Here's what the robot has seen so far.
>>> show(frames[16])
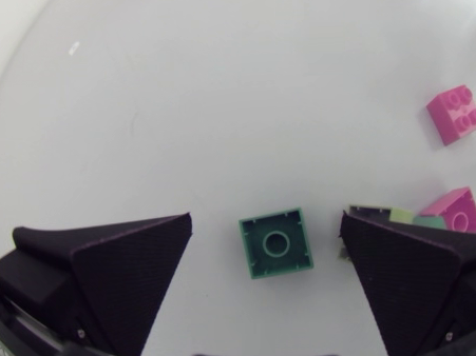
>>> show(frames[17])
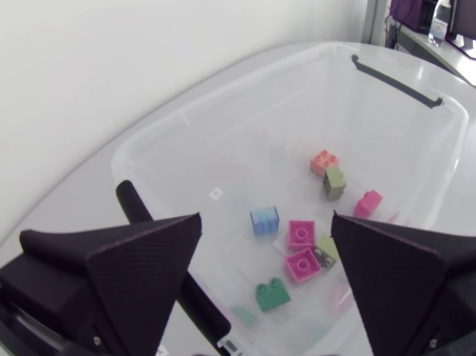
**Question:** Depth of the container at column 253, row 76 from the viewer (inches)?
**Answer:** 8.1 in

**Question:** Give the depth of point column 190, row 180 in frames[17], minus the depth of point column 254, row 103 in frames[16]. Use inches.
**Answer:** 2.8 in

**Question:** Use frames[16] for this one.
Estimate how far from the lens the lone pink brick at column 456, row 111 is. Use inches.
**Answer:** 3.8 in

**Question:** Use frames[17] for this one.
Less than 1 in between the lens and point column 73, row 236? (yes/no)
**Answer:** No

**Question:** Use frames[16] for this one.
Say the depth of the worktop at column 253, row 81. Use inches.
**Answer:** 6.0 in

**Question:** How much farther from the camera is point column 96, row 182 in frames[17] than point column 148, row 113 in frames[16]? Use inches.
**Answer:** 8.5 in

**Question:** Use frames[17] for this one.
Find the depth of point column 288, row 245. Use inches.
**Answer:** 10.4 in

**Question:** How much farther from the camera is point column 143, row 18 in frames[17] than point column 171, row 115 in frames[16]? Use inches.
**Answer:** 7.7 in

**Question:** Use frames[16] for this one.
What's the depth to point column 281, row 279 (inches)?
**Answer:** 5.2 in

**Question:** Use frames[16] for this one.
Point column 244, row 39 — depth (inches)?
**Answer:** 6.2 in

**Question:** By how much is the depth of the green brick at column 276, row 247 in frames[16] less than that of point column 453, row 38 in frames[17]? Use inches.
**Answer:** 24.3 in

